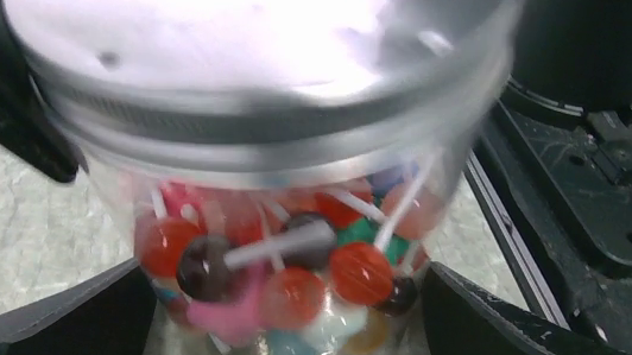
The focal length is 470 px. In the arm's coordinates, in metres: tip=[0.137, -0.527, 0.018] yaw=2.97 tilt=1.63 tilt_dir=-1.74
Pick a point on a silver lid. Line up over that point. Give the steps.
Silver lid: pixel (259, 51)
Going straight down, the gripper lands at: (289, 285)
Offset right in the picture ≈ 0.001 m
Offset up in the picture ≈ -0.036 m, after correcting for the viewing angle (in raw pixels, the point is above the landing spot)
Picture right, in the arm's axes = (cos(yaw), sin(yaw)) = (cos(2.97), sin(2.97)) = (-0.985, 0.171)
Picture up, in the arm's axes = (-sin(yaw), cos(yaw)) = (-0.171, -0.985)
Move = offset right * picture right + offset up * picture up = 0.001 * (-0.985, 0.171) + (-0.036) * (-0.171, -0.985) = (0.005, 0.036) m
Goal = tip + move = (0.137, -0.527) + (0.005, 0.036) = (0.142, -0.491) m
Distance to move = sqrt(0.005^2 + 0.036^2) = 0.036 m
Lined up before the move (within 0.02 m)? 0.036 >= 0.02, so no
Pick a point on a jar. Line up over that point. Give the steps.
Jar: pixel (270, 95)
Going straight down, the gripper lands at: (289, 285)
Offset right in the picture ≈ 0.003 m
Offset up in the picture ≈ -0.042 m, after correcting for the viewing angle (in raw pixels, the point is above the landing spot)
Picture right, in the arm's axes = (cos(yaw), sin(yaw)) = (cos(2.97), sin(2.97)) = (-0.985, 0.171)
Picture up, in the arm's axes = (-sin(yaw), cos(yaw)) = (-0.171, -0.985)
Move = offset right * picture right + offset up * picture up = 0.003 * (-0.985, 0.171) + (-0.042) * (-0.171, -0.985) = (0.004, 0.042) m
Goal = tip + move = (0.137, -0.527) + (0.004, 0.042) = (0.141, -0.485) m
Distance to move = sqrt(0.004^2 + 0.042^2) = 0.042 m
Lined up before the move (within 0.02 m)? 0.042 >= 0.02, so no
